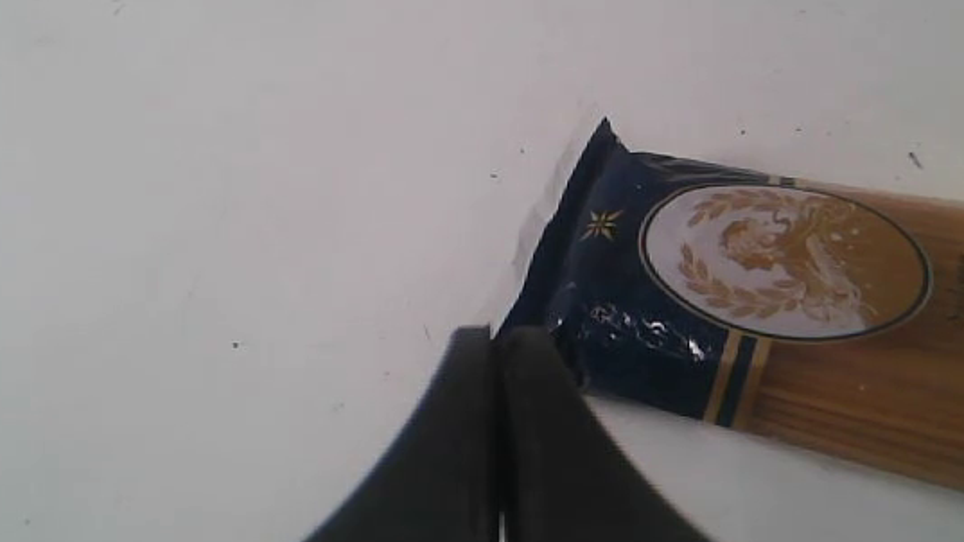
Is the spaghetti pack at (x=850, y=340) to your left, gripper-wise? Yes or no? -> no
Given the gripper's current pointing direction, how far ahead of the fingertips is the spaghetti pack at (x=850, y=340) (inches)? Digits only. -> 3.5
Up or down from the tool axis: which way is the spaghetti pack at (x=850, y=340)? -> down
